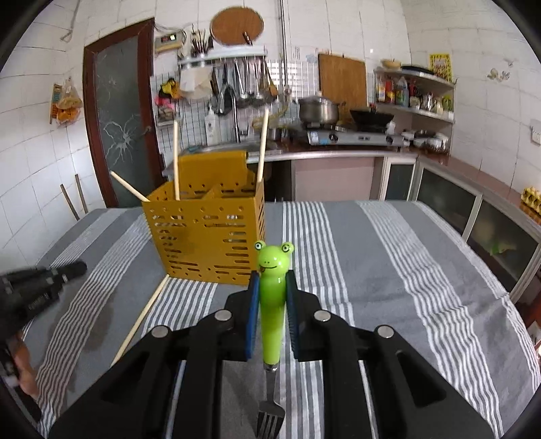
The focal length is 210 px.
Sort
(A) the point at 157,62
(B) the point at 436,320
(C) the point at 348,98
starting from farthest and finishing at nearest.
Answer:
(C) the point at 348,98 > (A) the point at 157,62 > (B) the point at 436,320

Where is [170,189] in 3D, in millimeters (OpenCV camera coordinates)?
(-152, -49, 286)

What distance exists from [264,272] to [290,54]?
62.30 inches

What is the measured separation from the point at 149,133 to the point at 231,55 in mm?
781

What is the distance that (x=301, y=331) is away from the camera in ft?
0.227

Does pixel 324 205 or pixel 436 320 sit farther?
pixel 324 205

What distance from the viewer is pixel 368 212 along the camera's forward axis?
0.420 metres

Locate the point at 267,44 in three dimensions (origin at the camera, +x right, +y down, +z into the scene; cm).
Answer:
(-2.4, -123.7, 105.5)

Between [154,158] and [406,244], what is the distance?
1.564m

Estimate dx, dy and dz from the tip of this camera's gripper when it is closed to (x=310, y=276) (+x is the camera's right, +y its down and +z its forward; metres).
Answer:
(0.054, 0.040, 0.154)

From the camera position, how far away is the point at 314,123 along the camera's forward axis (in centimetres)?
108.6

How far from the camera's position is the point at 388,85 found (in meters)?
1.267

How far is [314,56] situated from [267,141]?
2.645ft

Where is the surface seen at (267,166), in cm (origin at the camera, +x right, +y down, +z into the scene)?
(-1.8, -28.7, 105.9)

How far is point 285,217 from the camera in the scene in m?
0.421

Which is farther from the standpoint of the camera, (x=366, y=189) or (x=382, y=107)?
(x=382, y=107)

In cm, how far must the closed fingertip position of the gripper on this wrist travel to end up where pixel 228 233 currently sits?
12.3

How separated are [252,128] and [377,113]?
0.827 meters

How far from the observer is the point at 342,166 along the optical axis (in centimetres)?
108.8

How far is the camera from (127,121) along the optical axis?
1.119 m

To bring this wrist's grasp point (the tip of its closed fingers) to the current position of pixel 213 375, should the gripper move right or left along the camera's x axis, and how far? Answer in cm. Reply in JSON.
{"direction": "left", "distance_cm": 1.7}

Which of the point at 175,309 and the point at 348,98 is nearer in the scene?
the point at 175,309

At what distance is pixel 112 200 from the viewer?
1.370 m

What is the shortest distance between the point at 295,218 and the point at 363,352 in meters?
0.360

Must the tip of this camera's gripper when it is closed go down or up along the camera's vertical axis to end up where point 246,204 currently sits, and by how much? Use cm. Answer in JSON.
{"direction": "up", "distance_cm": 5.5}

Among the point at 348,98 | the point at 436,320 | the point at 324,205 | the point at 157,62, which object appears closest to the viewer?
the point at 436,320

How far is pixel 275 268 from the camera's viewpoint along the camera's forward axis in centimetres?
10.6
